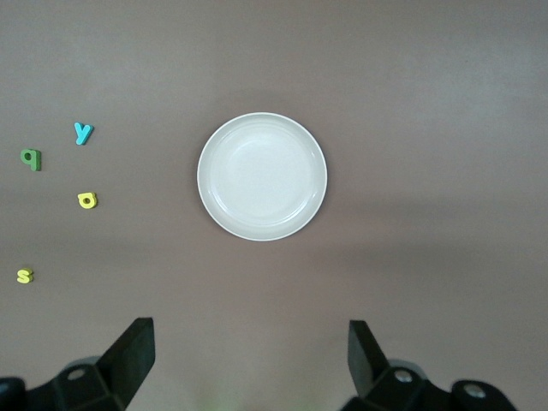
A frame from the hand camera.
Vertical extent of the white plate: 18 mm
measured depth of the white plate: 526 mm
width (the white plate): 198 mm
